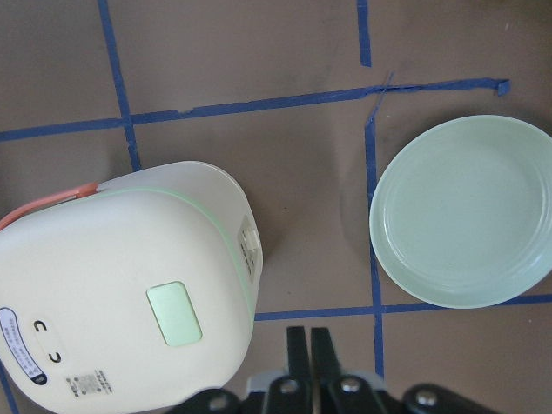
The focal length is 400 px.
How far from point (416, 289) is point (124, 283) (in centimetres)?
29.9

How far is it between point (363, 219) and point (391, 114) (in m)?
0.111

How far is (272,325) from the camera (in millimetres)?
473

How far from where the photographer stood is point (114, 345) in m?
0.272

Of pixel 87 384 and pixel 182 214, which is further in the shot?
pixel 87 384

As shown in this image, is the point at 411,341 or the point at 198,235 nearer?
the point at 198,235

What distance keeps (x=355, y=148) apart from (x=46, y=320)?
0.989ft

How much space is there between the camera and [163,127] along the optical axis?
413 mm

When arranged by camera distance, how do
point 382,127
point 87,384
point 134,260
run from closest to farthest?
point 134,260
point 87,384
point 382,127

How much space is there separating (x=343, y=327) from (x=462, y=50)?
0.316 m

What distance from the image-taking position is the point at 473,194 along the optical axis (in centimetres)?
40.2

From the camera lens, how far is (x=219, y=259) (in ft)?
0.877

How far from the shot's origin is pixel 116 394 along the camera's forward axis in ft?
0.937

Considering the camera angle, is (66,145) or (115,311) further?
(66,145)

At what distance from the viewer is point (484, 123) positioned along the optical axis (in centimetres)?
36.9

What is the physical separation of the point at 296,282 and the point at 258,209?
0.313 ft

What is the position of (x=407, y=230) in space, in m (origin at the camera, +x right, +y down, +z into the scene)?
(0.136, 0.024, 0.415)

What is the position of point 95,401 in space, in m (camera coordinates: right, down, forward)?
(-0.129, 0.139, 0.289)

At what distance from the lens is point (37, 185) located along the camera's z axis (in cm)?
44.3

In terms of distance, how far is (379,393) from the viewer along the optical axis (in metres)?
0.119

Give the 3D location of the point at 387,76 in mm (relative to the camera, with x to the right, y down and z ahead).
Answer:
(106, -124, 382)

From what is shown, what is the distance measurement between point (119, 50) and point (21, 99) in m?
0.120

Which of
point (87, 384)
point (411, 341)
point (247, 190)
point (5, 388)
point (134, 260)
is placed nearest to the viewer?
point (134, 260)
